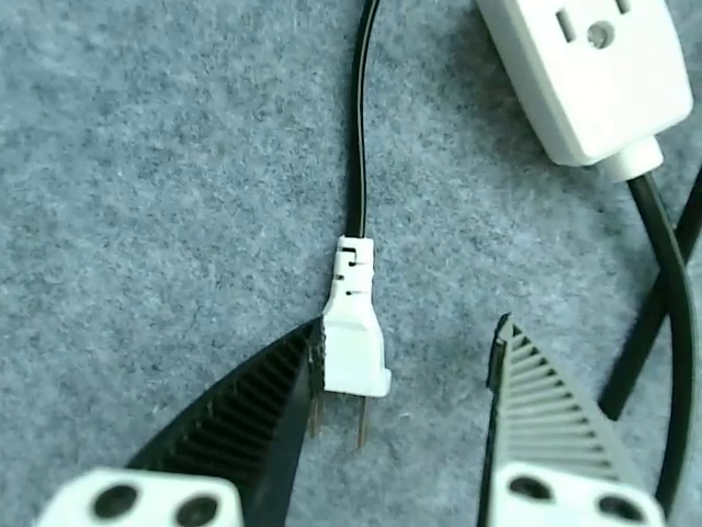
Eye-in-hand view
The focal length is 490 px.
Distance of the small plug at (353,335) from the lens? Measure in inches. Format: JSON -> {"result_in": 4.9}
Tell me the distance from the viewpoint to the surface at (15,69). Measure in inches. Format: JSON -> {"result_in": 5.1}
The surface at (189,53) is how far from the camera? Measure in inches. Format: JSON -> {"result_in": 5.0}
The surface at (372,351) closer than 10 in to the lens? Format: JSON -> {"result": true}
